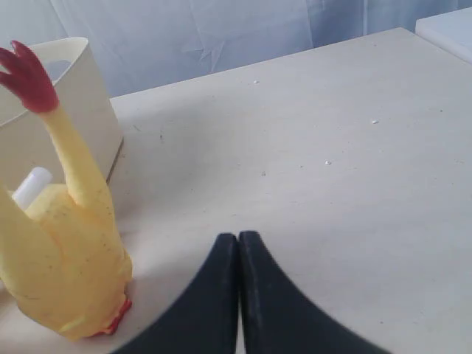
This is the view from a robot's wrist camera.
**Which is nearer to the fingers' tips: the chicken or the cream-white bin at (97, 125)?**
chicken

**In which lateral direction, left or right, does the red feet at (112, 328) sit relative to the gripper?**
left

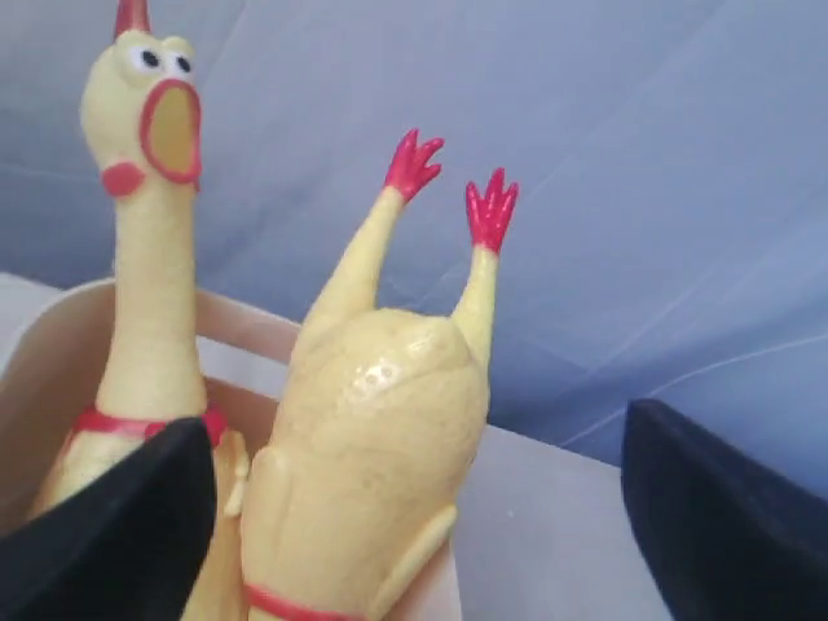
**Which is nearer to the fingers' tips: the red feet at (404, 164) or the chicken at (357, 475)?**
chicken

